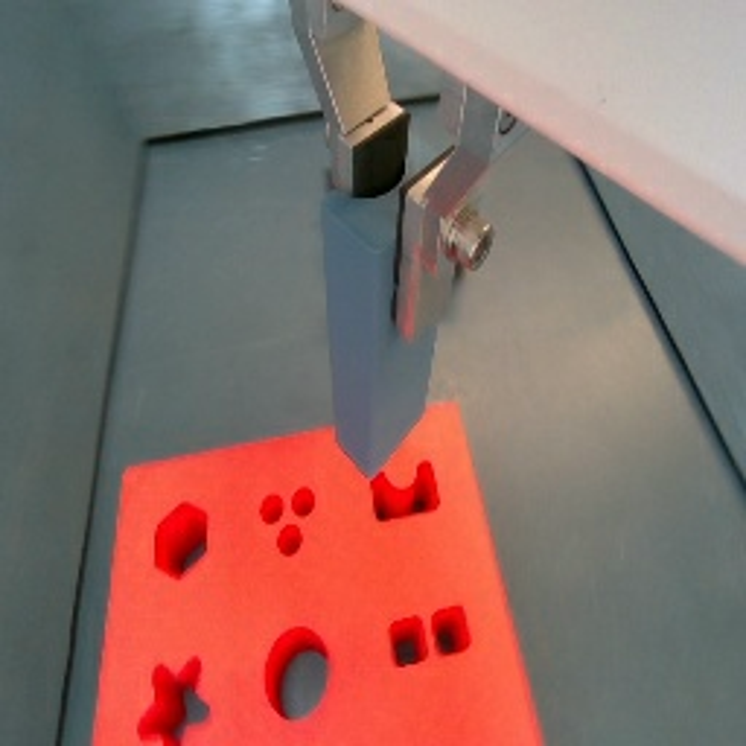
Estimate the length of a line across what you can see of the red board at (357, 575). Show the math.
Actual size ≈ 23.2 cm
Edge pixels: (112, 575), (499, 575)
Size in the image = 499 - 112 = 387 px
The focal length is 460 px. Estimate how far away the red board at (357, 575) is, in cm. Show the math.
Distance from the camera = focal length * actual size / size in the image = 460 * 23.2 / 387 = 27.6 cm
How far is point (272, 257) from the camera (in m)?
0.457
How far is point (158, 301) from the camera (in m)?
0.435
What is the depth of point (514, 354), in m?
0.402
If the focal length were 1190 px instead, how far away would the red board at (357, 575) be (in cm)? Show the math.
Distance from the camera = focal length * actual size / size in the image = 1190 * 23.2 / 387 = 71.3 cm
